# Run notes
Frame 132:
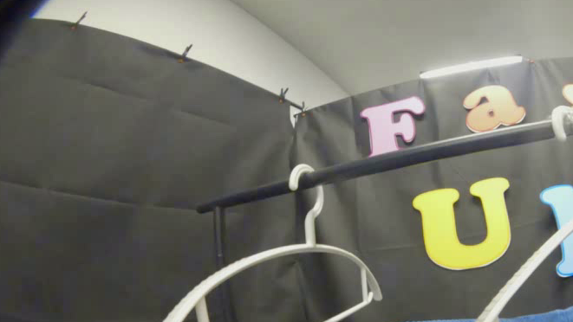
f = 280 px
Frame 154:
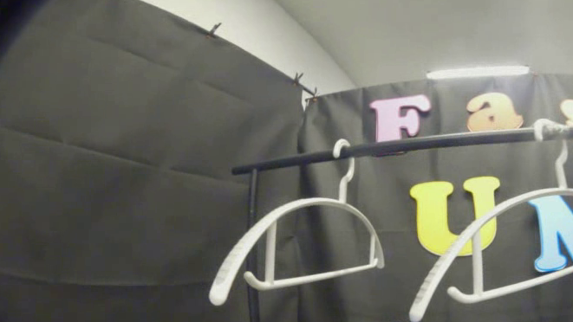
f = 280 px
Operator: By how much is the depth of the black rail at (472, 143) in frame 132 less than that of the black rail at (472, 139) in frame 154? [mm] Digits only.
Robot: 85
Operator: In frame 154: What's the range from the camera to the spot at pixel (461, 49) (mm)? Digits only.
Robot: 2269
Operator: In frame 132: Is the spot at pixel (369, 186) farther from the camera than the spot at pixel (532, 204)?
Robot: Yes.
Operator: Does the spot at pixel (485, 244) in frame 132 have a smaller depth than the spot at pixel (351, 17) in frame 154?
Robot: Yes.
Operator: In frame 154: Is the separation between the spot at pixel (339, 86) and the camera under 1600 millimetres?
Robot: No.
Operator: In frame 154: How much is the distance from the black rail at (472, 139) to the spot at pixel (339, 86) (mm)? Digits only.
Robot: 2774
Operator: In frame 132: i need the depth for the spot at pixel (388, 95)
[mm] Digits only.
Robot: 1274
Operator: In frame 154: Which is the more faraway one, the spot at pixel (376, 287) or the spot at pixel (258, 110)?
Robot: spot at pixel (258, 110)
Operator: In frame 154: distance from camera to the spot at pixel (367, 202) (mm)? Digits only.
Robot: 1102
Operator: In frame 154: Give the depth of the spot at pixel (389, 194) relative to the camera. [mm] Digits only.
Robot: 1061
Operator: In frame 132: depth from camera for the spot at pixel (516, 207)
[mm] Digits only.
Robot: 655
